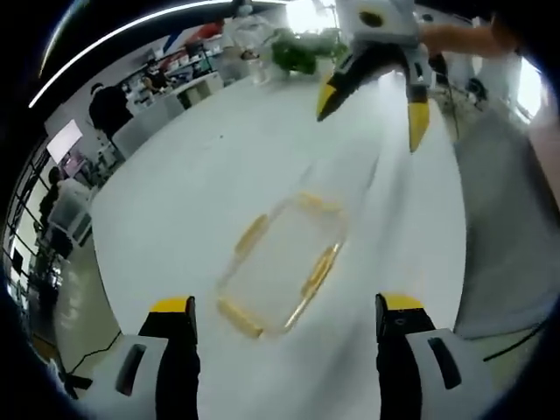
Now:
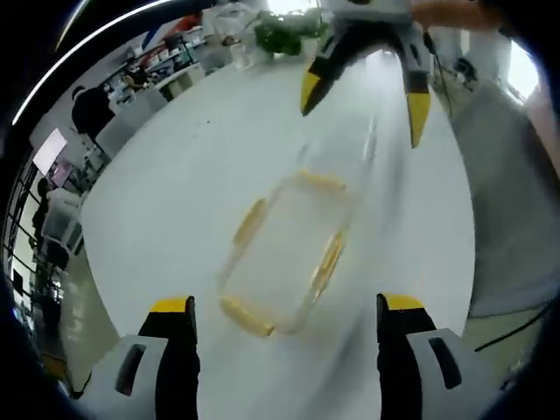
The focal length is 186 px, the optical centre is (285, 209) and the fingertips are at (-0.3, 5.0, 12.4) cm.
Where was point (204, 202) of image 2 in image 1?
[212, 211]
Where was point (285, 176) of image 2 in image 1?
[288, 195]
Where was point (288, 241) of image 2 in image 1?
[283, 254]
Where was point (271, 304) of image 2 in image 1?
[263, 309]
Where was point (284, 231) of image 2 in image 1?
[281, 244]
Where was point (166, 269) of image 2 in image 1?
[171, 269]
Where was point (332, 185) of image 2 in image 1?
[330, 208]
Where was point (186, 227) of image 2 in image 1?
[193, 232]
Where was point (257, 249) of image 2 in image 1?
[256, 258]
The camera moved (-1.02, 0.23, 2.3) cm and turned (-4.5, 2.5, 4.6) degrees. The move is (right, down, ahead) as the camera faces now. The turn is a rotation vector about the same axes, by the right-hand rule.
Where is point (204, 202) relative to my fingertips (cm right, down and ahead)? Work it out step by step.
In image 1: (212, 211)
Lens distortion: small
Without the rotation = (212, 211) rotated by (4.5, -2.5, -4.6) degrees = (202, 203)
Parallax in x = 202 - 204 = -2 px, too small to triangulate
Estimated depth ≈ 26.8 cm
Right of the camera ≈ -12.6 cm
Down from the camera ≈ -1.1 cm
Offset = (right, down, depth) - fingertips = (-12.6, -1.1, 26.8) - (-0.3, 5.0, 12.4) = (-12.3, -6.1, 14.4) cm
Is that point where the fingertips would close? no
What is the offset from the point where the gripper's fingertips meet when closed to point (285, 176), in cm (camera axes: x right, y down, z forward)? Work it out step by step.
In image 1: (288, 195)
Lens distortion: small
Without the rotation = (288, 195) rotated by (4.5, -2.5, -4.6) degrees = (278, 180)
Parallax in x = 278 - 285 = -7 px, too small to triangulate
Estimated depth ≈ 26.3 cm
Right of the camera = (x - centre x) · depth / focal length = (285 - 285) · 26.3 / 186 = 0.0 cm
Down from the camera = (y - centre y) · depth / focal length = (176 - 209) · 26.3 / 186 = -4.7 cm
Offset = (right, down, depth) - fingertips = (0.0, -4.7, 26.3) - (-0.3, 5.0, 12.4) = (0.3, -9.7, 13.9) cm
Is that point where the fingertips would close? no
